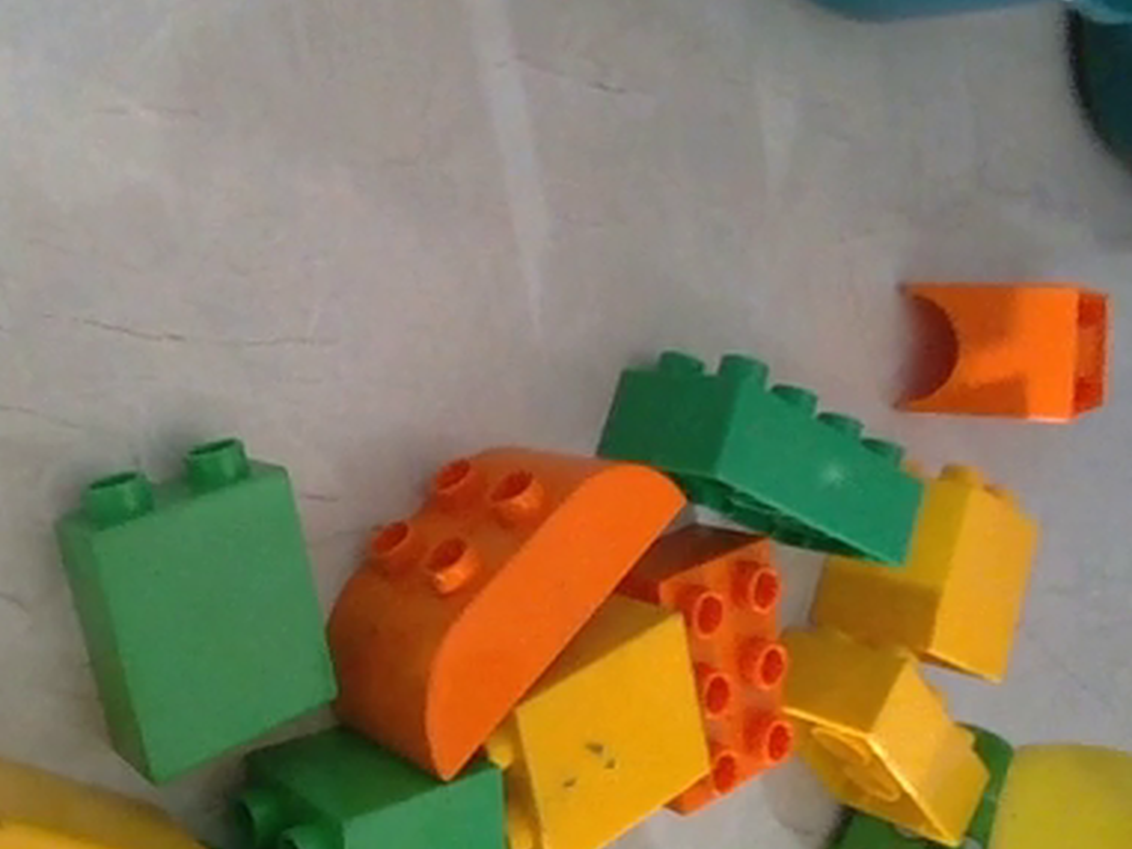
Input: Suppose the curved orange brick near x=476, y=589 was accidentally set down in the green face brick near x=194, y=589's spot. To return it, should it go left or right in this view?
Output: right
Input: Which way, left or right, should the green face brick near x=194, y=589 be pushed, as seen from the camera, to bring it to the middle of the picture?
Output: right
